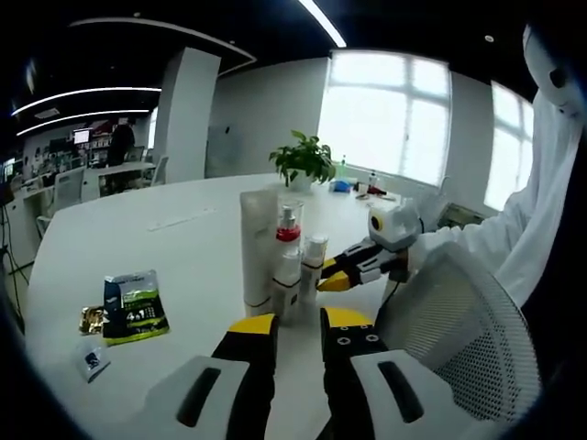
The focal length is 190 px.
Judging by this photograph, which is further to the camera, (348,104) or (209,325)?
(348,104)

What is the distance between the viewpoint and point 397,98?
1.932 m

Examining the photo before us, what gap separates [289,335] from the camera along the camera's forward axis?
0.783 ft

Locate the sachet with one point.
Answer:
[134, 305]

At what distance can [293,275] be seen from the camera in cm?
22.2

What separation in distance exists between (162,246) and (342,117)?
264.9 cm

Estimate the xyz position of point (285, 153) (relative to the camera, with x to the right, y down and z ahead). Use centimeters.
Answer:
(-7.2, -38.9, 109.3)

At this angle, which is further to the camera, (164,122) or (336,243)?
(164,122)

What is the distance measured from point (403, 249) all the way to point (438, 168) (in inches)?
94.14

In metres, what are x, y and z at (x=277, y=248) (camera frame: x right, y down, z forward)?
(-0.025, 0.035, 0.236)

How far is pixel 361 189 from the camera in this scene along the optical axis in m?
1.331

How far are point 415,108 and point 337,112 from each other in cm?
110.8

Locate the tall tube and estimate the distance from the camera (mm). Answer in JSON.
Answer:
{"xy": [258, 243], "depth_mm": 212}

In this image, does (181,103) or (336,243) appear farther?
(181,103)

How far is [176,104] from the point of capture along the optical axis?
6.877 ft

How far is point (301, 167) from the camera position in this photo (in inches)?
41.96

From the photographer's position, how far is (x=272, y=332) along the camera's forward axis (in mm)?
87

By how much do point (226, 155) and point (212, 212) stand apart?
10.365 ft

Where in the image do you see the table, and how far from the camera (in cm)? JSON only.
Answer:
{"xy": [138, 237], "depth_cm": 38.9}

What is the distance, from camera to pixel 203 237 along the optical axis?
46.1 cm
